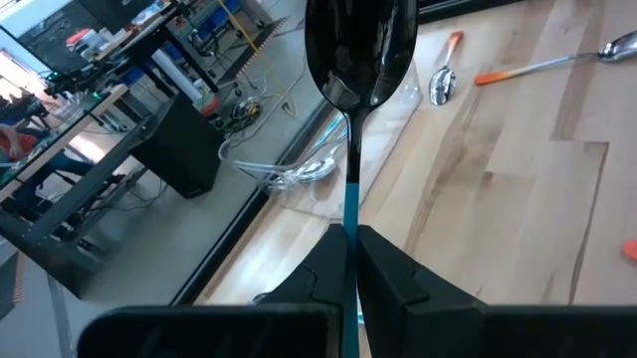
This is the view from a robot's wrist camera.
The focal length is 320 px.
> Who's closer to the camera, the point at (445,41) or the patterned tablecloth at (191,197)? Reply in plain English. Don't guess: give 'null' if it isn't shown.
null
